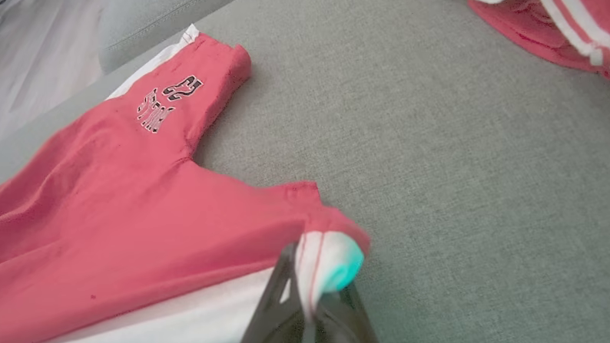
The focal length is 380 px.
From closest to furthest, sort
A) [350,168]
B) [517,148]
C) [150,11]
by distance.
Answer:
[517,148] → [350,168] → [150,11]

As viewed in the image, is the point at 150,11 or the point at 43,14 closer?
the point at 150,11

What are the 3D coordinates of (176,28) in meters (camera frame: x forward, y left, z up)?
(0.637, 0.206, 0.228)

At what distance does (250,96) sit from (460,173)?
0.556 feet

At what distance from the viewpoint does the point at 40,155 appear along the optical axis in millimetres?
317

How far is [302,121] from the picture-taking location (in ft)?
0.87

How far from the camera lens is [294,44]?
321 millimetres

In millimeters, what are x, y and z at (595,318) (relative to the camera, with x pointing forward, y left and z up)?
(149, -123, -61)

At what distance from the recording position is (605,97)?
197 mm

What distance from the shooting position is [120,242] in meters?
0.23

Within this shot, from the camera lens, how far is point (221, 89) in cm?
29.8

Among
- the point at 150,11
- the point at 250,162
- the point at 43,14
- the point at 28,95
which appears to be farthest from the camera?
the point at 43,14

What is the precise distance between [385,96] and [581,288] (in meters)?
0.15

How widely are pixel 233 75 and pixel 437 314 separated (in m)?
0.23

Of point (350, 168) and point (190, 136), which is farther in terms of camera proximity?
point (190, 136)

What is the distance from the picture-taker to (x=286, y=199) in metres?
0.21

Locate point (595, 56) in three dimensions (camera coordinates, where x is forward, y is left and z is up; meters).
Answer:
(0.172, -0.129, 0.051)

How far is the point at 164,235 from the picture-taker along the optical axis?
0.22m

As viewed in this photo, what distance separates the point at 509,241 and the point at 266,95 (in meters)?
0.20

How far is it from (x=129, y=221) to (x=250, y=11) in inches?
9.91

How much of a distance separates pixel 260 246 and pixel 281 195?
0.170ft

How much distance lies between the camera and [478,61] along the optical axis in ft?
0.78

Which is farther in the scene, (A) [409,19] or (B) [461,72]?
(A) [409,19]
